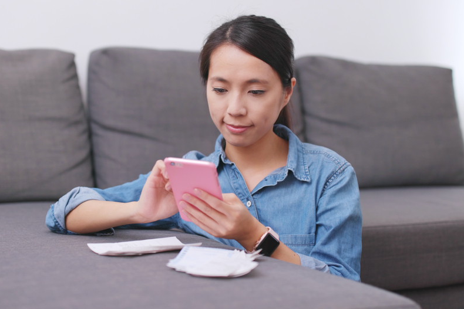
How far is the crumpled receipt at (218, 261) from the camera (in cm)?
71.3
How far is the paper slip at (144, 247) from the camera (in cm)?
81.6
